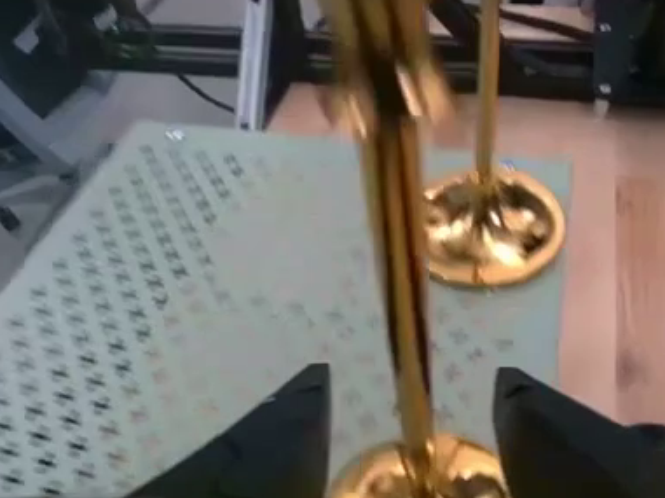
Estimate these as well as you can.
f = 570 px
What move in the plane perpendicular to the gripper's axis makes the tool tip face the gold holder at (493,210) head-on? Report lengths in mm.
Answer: 41 millimetres to the right; 8 millimetres up.
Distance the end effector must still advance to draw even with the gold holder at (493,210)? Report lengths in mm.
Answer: Roughly 123 millimetres.
